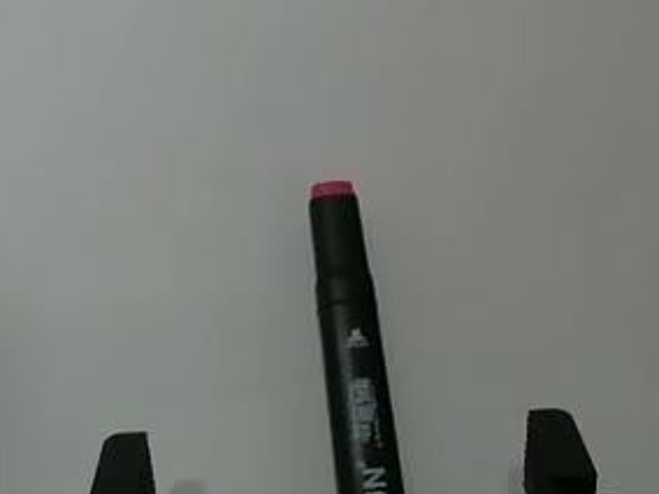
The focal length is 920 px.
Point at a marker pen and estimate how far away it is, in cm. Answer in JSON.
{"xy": [365, 453], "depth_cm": 21.6}
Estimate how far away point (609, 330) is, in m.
0.257
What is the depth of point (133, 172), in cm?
27.5
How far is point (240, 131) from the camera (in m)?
0.283
